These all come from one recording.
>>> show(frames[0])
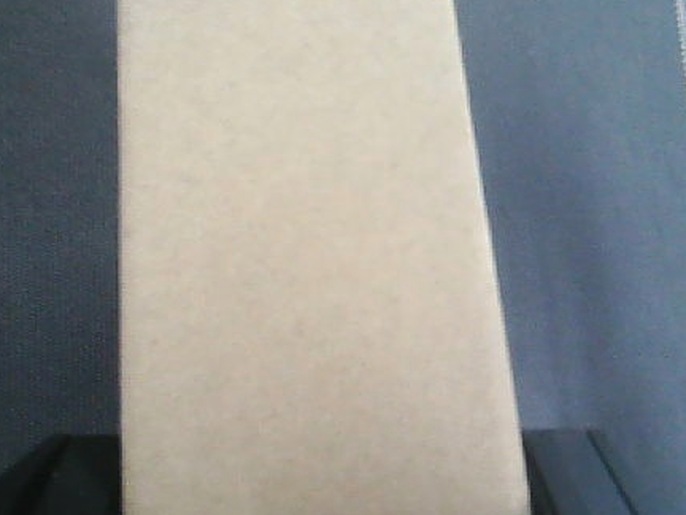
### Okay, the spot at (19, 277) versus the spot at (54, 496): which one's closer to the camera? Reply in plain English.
It's the spot at (54, 496).

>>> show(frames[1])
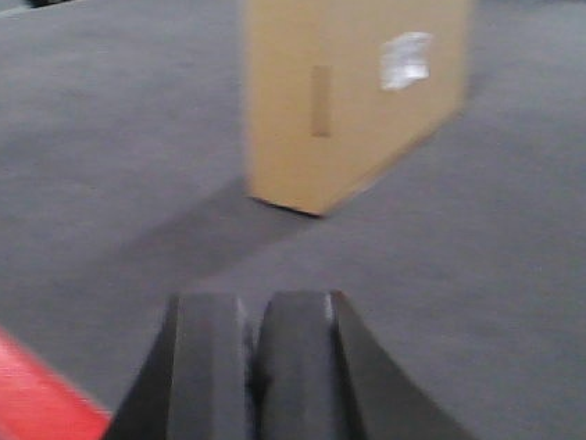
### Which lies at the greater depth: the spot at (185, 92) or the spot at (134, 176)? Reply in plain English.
The spot at (185, 92) is the more distant one.

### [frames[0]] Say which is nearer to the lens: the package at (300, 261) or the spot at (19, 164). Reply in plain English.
The nearer one is the package at (300, 261).

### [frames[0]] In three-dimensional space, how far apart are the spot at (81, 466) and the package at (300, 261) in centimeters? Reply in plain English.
Straight line: 3.4 centimeters.

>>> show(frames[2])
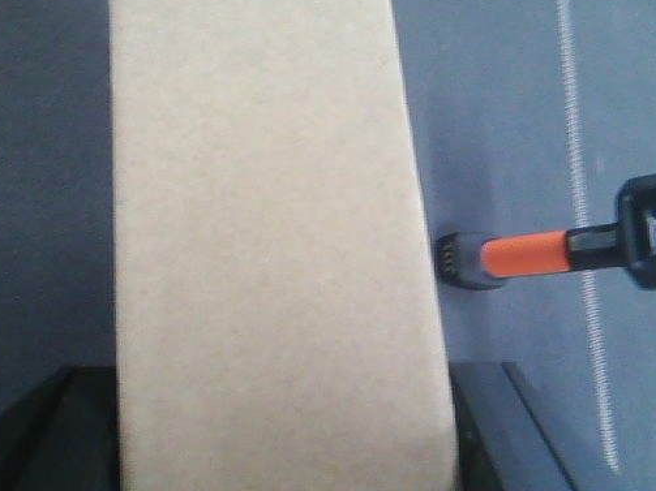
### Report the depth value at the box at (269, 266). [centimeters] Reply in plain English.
Close to 8.8 centimeters.

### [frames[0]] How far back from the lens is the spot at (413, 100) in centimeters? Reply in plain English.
Around 9.2 centimeters.

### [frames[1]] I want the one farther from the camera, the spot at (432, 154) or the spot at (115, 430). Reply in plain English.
That's the spot at (432, 154).

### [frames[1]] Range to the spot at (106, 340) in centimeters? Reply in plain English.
The camera is 33.4 centimeters from the spot at (106, 340).

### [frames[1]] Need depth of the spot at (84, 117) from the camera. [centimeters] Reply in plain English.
The depth is 57.4 centimeters.

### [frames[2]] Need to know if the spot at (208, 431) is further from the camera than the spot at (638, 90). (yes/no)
No.

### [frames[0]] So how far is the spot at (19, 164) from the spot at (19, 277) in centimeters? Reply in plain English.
About 3.8 centimeters, straight-line.

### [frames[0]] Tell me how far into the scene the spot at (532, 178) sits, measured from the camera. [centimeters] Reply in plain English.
The depth is 47.6 centimeters.

